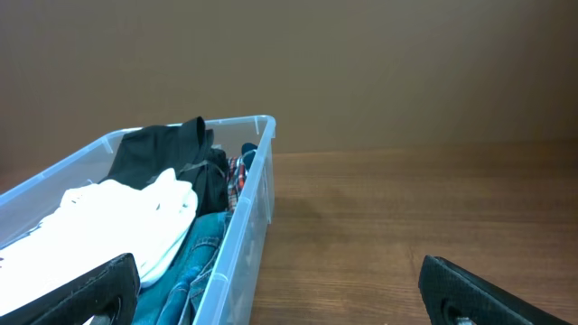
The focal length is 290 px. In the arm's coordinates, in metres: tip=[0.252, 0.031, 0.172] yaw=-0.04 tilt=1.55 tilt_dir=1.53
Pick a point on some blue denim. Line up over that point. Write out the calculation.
Blue denim: at (163, 308)
Spot straight below the gripper: below the image
Gap right in the image ≈ -0.096 m
Gap up in the image ≈ 0.066 m
Image right, in the arm's axes = (cos(yaw), sin(yaw)) = (cos(-0.04), sin(-0.04)) = (0.999, -0.040)
Image up, in the arm's axes = (-sin(yaw), cos(yaw)) = (0.040, 0.999)
Move = gap right × image right + gap up × image up = -0.096 × (0.999, -0.040) + 0.066 × (0.040, 0.999) = (-0.093, 0.070) m
Target = tip + move = (0.252, 0.031) + (-0.093, 0.070) = (0.159, 0.101) m
Length of the move = √((-0.093)² + 0.070²) = 0.116 m
Lined up already (within 0.02 m)? 0.116 ≥ 0.02, so no
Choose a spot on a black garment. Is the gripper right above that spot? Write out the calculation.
Black garment: at (157, 148)
Spot straight below the gripper: below the image
Gap right in the image ≈ -0.194 m
Gap up in the image ≈ 0.315 m
Image right, in the arm's axes = (cos(yaw), sin(yaw)) = (cos(-0.04), sin(-0.04)) = (0.999, -0.040)
Image up, in the arm's axes = (-sin(yaw), cos(yaw)) = (0.040, 0.999)
Move = gap right × image right + gap up × image up = -0.194 × (0.999, -0.040) + 0.315 × (0.040, 0.999) = (-0.181, 0.322) m
Target = tip + move = (0.252, 0.031) + (-0.181, 0.322) = (0.071, 0.353) m
Length of the move = √((-0.181)² + 0.322²) = 0.369 m
Lined up (within 0.02 m)? 0.369 ≥ 0.02, so no
